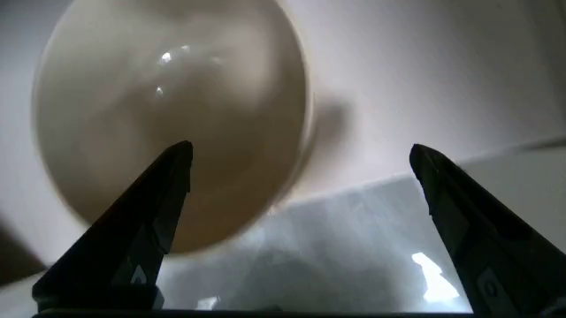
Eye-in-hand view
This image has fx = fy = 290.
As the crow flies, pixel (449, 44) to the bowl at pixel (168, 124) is 0.202 metres.
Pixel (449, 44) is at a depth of 0.189 metres.
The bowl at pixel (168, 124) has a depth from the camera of 0.217 metres.
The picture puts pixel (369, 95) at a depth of 0.197 metres.
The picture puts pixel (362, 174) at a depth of 0.194 metres.
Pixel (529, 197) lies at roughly 0.172 metres from the camera.
